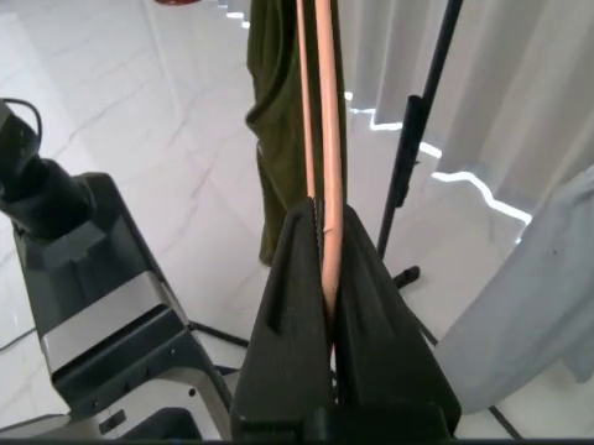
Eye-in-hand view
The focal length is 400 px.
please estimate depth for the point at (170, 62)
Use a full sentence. The picture puts the point at (170, 62) at a depth of 2.21 meters.
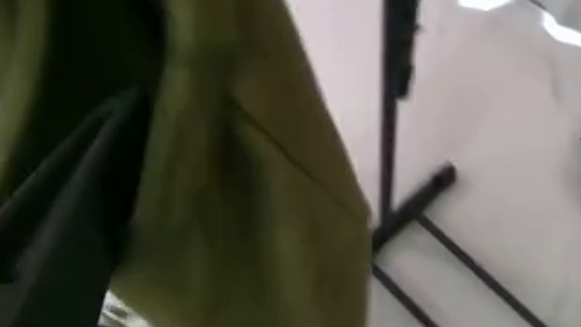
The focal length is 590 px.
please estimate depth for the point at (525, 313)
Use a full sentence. The picture puts the point at (525, 313) at a depth of 1.09 meters.
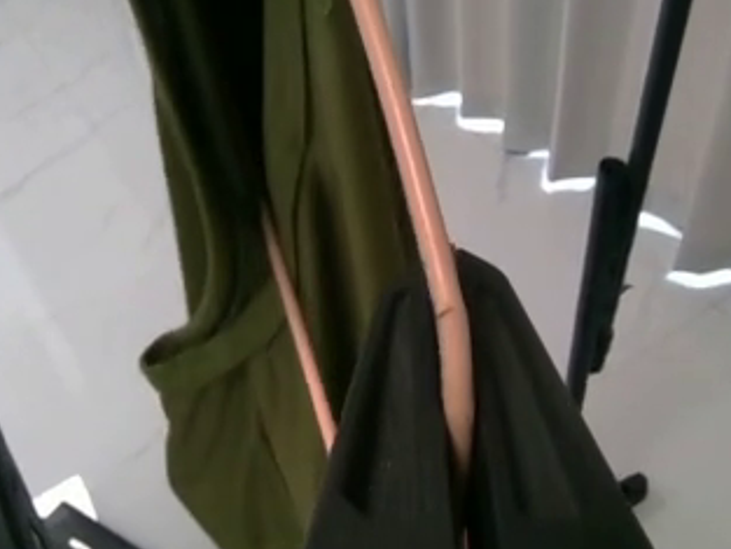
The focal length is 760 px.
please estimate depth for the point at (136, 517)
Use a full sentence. The picture puts the point at (136, 517) at a depth of 1.27 meters.
